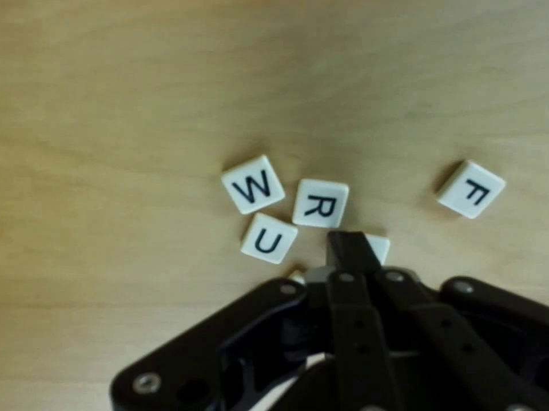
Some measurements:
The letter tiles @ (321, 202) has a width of 19 millimetres.
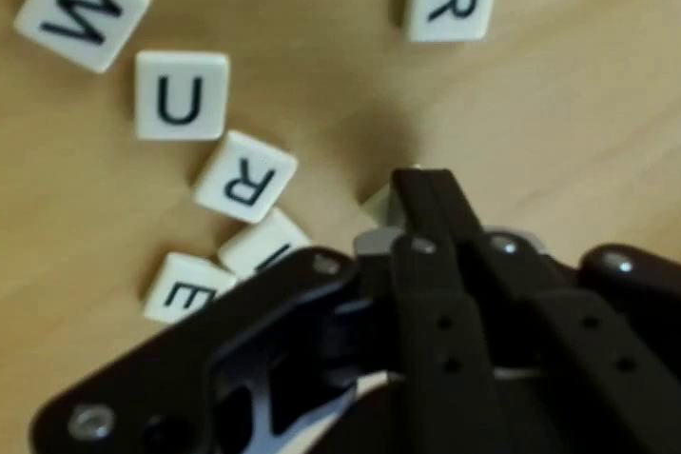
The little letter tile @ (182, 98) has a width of 18 millimetres.
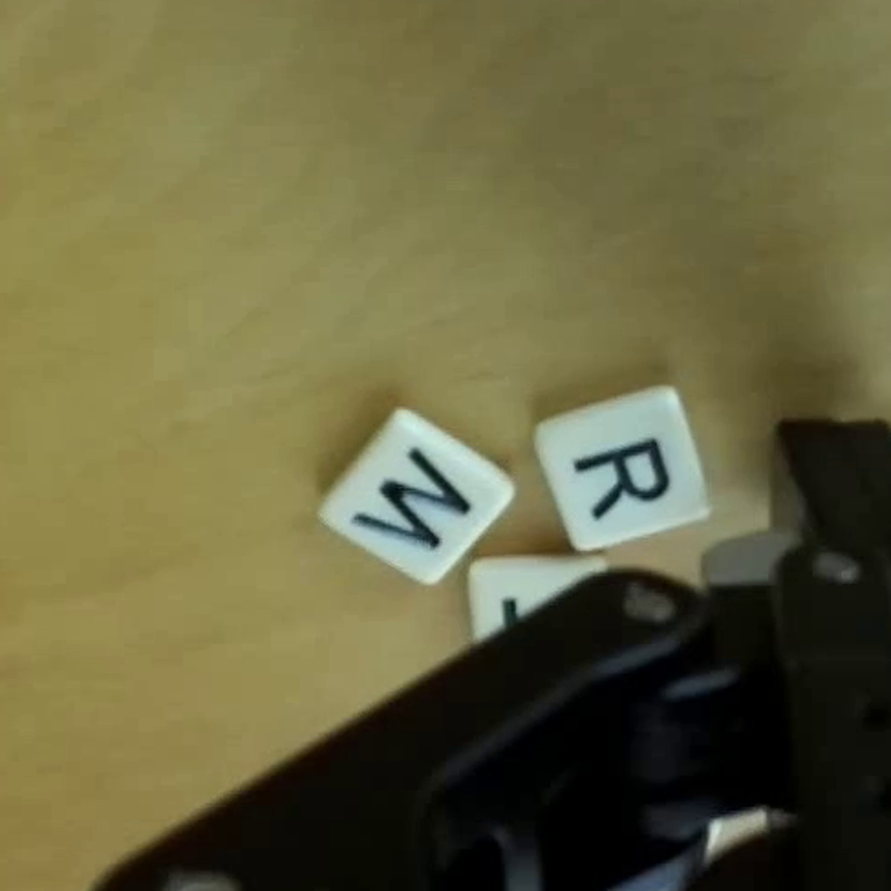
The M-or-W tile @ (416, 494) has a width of 19 millimetres.
